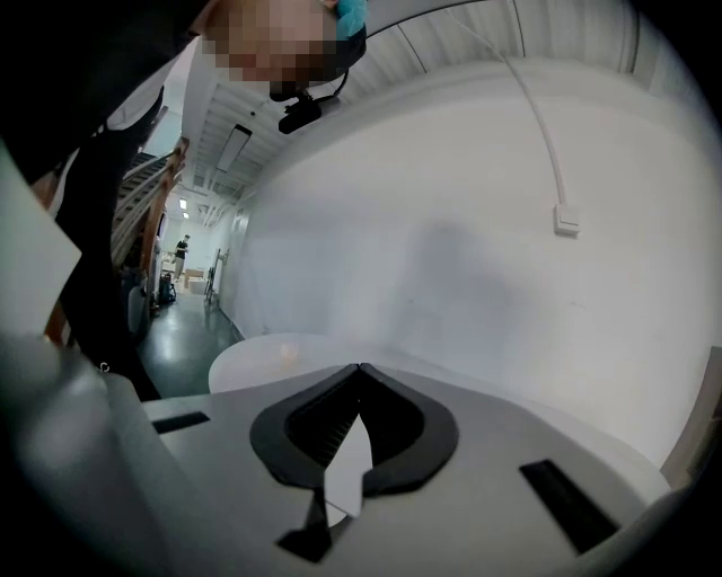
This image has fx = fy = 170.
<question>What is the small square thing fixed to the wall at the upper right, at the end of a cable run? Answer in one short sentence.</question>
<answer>It is a white wall switch or electrical box.</answer>
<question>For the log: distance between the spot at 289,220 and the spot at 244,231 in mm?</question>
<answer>1371</answer>
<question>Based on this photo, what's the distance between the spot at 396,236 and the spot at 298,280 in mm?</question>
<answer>738</answer>
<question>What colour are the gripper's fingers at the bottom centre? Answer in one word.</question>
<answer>Black</answer>
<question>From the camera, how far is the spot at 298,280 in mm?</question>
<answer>1139</answer>
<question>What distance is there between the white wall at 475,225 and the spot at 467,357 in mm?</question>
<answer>470</answer>
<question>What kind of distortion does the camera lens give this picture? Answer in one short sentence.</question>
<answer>The picture has a wide-angle fisheye distortion with dark corners.</answer>
